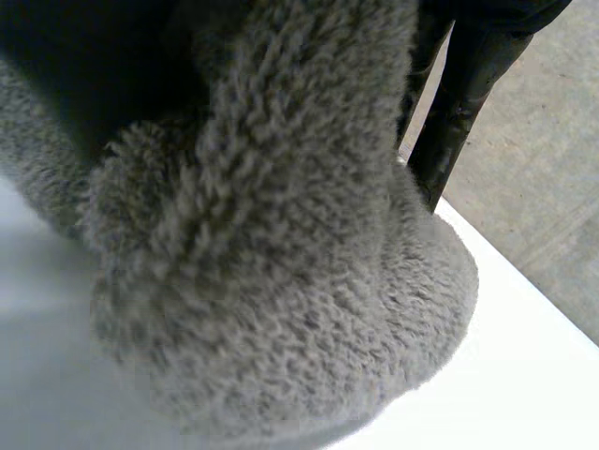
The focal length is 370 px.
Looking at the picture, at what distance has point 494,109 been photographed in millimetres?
637

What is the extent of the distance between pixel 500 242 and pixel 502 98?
0.247 meters

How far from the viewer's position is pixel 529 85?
0.605 meters

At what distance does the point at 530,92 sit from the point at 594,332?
1.255 feet

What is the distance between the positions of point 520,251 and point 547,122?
8.29 inches

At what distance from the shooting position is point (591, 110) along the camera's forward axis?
0.547 meters

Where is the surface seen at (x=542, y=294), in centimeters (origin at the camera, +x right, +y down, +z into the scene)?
(36.5, 10.8, 54.1)

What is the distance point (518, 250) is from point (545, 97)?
25.0 centimetres

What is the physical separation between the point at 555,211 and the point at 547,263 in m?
0.082

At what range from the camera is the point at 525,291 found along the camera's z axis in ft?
1.579

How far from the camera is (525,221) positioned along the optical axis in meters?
0.592

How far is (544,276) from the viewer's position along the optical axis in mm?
568

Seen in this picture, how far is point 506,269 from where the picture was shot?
527 mm

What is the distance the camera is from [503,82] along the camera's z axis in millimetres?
631

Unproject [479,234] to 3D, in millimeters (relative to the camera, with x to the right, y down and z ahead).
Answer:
(311, 22, 624)

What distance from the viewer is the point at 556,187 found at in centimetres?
56.8

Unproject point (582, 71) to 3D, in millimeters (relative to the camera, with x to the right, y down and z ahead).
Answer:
(438, -230, 559)
